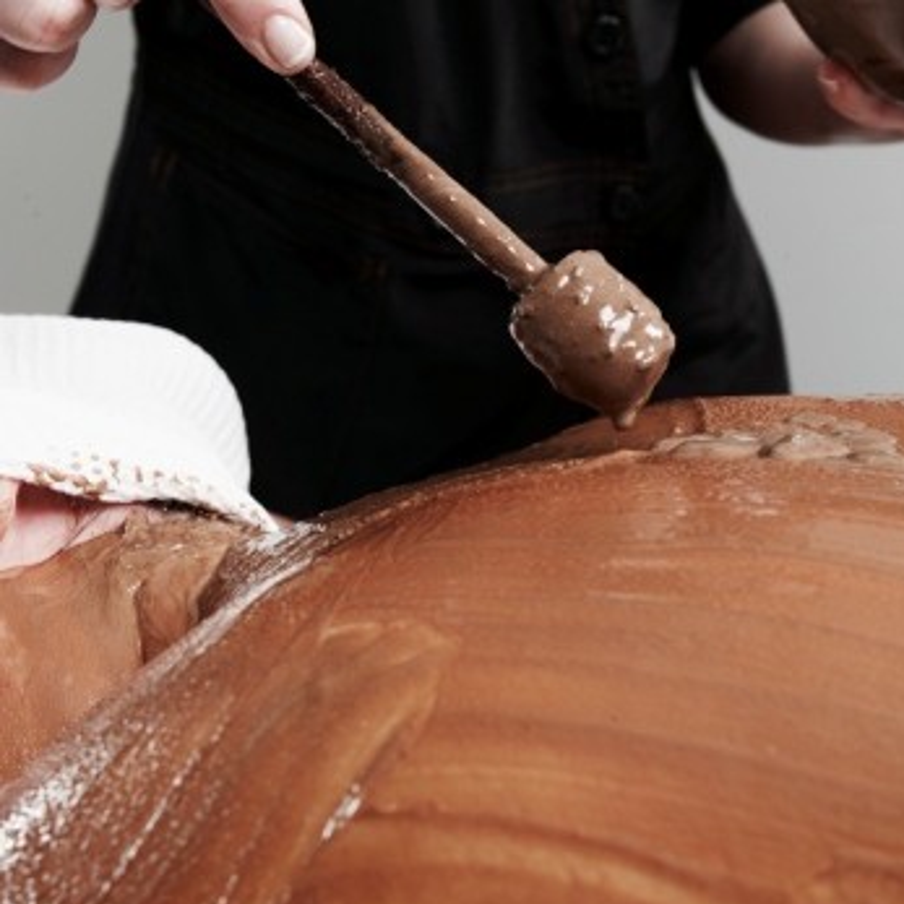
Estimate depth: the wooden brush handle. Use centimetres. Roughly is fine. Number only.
74

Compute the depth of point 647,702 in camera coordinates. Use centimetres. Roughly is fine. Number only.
60

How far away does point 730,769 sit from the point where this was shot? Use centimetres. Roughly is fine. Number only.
59

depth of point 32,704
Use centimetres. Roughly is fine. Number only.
74

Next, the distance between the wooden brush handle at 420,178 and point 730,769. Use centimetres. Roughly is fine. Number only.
23

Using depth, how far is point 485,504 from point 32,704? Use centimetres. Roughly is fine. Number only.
15

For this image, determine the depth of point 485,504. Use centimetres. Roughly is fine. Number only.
68

